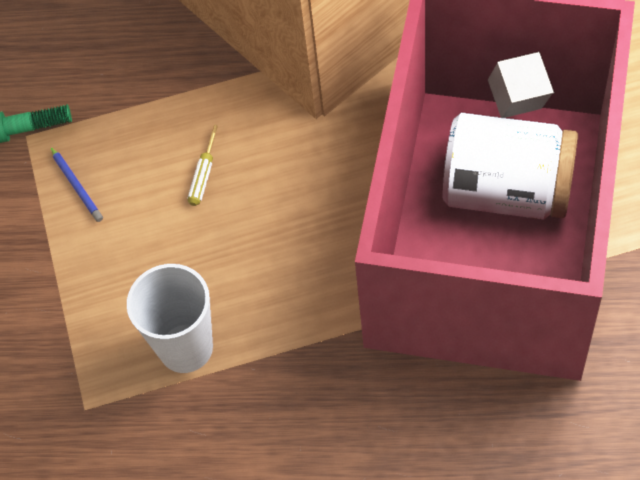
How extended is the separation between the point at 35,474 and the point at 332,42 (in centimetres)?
48.8

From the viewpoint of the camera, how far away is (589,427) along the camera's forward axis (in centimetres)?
120.3

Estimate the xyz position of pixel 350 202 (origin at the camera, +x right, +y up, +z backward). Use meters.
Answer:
(0.030, 0.037, -1.332)

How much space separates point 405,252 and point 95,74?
393 millimetres

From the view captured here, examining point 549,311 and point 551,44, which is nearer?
point 549,311

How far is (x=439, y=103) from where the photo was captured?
4.519ft

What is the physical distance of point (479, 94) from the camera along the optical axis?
1.368 m

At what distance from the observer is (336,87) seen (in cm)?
136.1

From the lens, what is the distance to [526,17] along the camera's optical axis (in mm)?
1247

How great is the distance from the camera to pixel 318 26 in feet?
4.134

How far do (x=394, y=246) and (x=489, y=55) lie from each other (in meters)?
0.207

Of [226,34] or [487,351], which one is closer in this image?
[487,351]

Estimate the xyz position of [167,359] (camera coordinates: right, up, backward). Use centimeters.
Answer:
(-13.8, -10.8, -122.3)

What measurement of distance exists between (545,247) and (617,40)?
0.211 m

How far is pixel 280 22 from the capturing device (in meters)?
1.287

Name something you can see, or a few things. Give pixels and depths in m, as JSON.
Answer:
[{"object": "cube", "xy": [520, 85], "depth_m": 1.241}, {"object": "cup", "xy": [173, 312], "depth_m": 1.256}]

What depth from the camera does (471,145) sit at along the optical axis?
1.246 metres

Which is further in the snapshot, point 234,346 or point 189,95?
point 189,95
